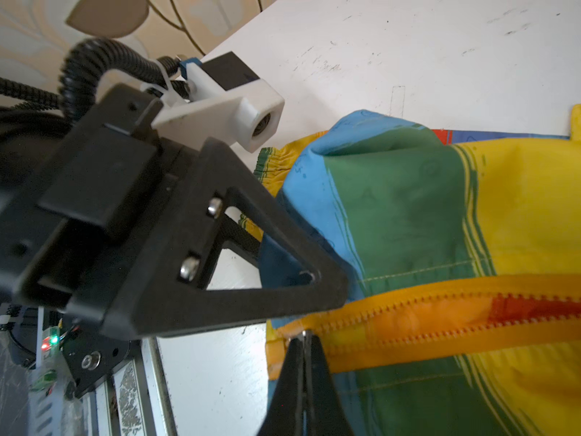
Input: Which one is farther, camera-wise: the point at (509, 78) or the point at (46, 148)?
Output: It would be the point at (509, 78).
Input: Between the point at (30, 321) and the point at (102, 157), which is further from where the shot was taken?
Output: The more distant is the point at (30, 321).
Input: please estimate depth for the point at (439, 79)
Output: Depth: 22.9 cm.
